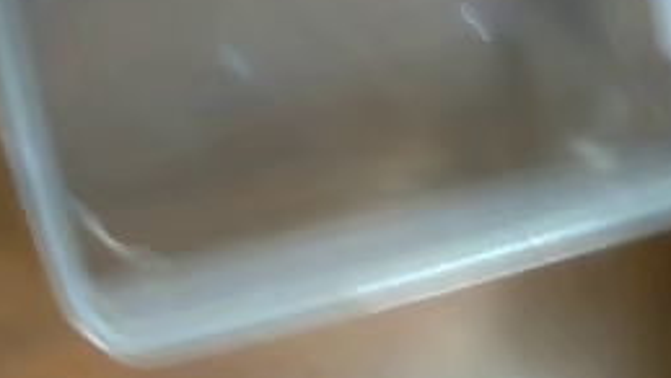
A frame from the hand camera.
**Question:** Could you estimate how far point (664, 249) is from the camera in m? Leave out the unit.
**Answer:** 0.452

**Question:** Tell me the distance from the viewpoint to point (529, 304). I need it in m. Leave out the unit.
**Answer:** 0.419

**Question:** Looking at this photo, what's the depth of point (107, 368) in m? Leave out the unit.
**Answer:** 0.335

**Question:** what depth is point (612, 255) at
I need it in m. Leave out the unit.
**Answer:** 0.438

